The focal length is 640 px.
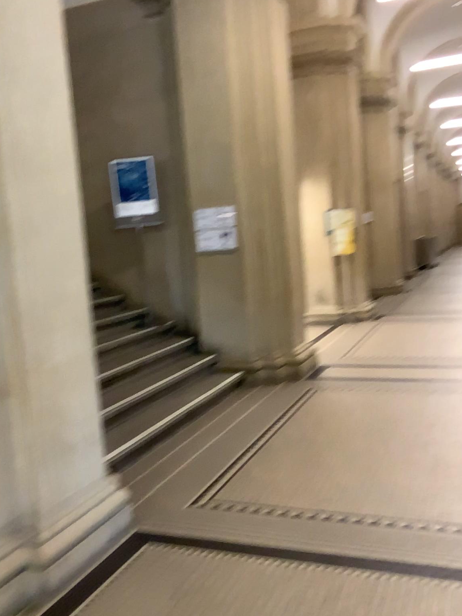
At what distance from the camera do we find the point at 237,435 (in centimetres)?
478

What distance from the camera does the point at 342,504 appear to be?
139 inches

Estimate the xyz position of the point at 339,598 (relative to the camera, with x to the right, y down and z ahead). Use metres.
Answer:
(0.44, 1.18, 2.64)

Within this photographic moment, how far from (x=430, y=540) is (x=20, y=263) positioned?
7.47 feet

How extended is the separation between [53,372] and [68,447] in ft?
1.26

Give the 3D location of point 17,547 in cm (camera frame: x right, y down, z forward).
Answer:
(-93, 104, 278)

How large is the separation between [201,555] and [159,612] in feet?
1.63

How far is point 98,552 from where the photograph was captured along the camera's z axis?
3.09 meters

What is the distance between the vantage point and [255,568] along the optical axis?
2.94m

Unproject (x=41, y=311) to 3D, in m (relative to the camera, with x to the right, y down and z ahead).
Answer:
(-0.87, 0.02, 2.92)

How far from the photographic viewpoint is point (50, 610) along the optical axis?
8.87 ft

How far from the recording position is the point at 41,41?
2945mm

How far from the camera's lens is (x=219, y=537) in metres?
3.25

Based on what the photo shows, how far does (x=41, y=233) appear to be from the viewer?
9.63 ft

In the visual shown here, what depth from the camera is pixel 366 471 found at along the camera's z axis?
3.97 meters
